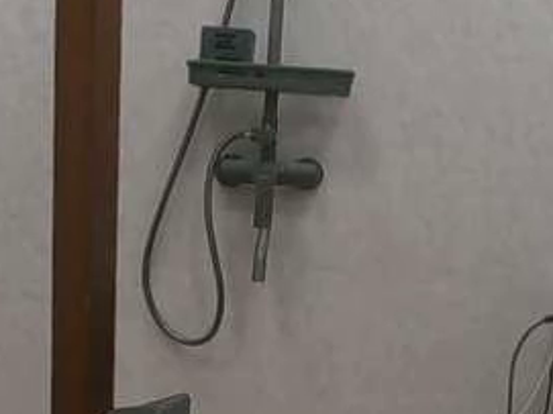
Pixel (309, 337) is how far from the camera? Reply in plain English.
Pixel (309, 337) sits 1.51m from the camera.
Where along the depth axis is pixel (335, 368), counting from the camera? Reply in plain English.
Relative to the camera, pixel (335, 368) sits at a depth of 1.52m.
How much is the distance from pixel (309, 337) to pixel (335, 368)? Reply in plain English.
The segment joining pixel (309, 337) and pixel (335, 368) has a length of 0.08m.
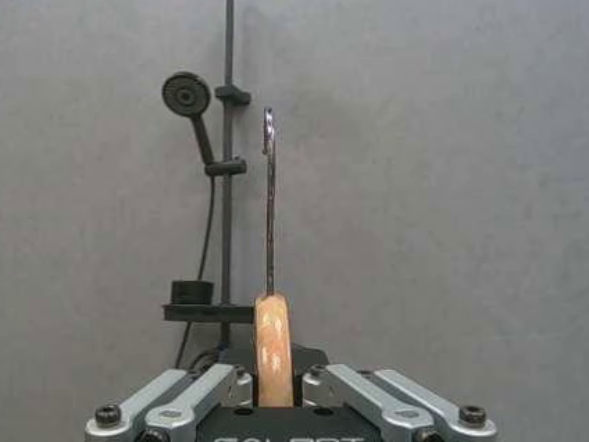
Pixel (289, 205) is how far from the camera? Reply in plain English.
Pixel (289, 205) sits 1.37m from the camera.
Where along the depth axis is pixel (221, 160), counting from the camera? Reply in plain English.
Relative to the camera, pixel (221, 160) sits at a depth of 1.44m.
How much is the distance from pixel (513, 394) to pixel (89, 22)? Reply in plain English.
The segment joining pixel (513, 394) and pixel (89, 22) has a length of 1.55m.
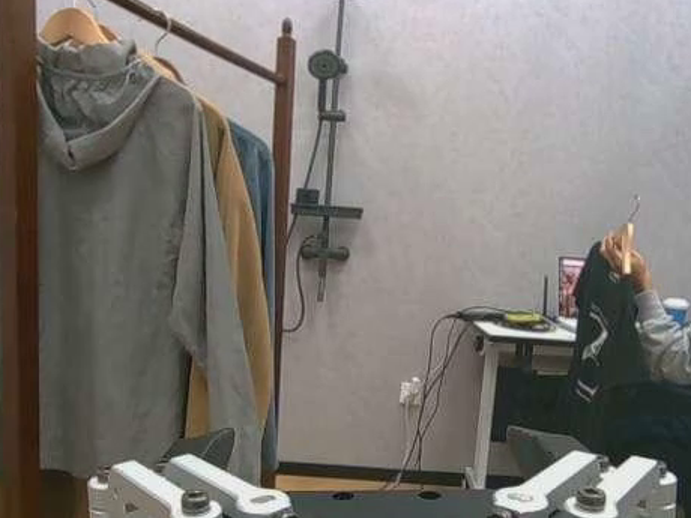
Pixel (8, 325) is how far from the camera? Reply in plain English.
Pixel (8, 325) sits 0.76m from the camera.
Where along the depth axis is pixel (597, 0), counting from the camera? Reply in plain English.
Relative to the camera, pixel (597, 0) sits at a depth of 2.34m.
How much is the distance from pixel (597, 0) to pixel (8, 325)? Reply in plain English.
The segment joining pixel (597, 0) and pixel (8, 325) has a length of 2.37m.
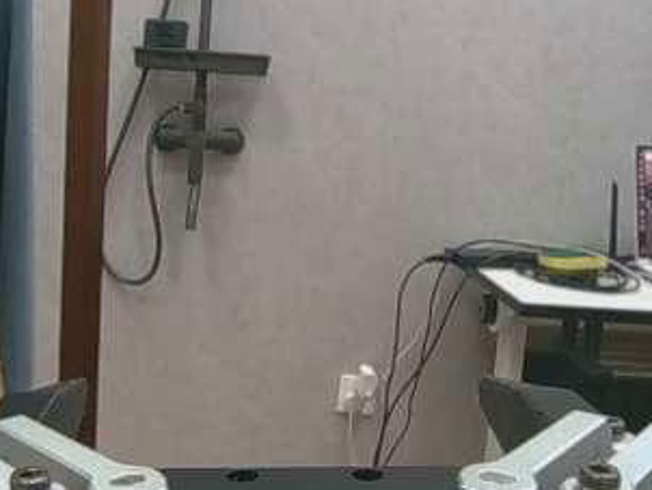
Pixel (625, 219) is how far from the camera? Reply in plain English.
Pixel (625, 219) sits 1.93m from the camera.
Where along the depth axis is pixel (128, 87), counting from the camera? Reply in plain English.
Relative to the camera, pixel (128, 87) sits at a depth of 1.80m.
How much is the distance from pixel (625, 219) to pixel (540, 376)? Reply in plain English.
The segment joining pixel (625, 219) and pixel (540, 376) has a length of 0.45m.
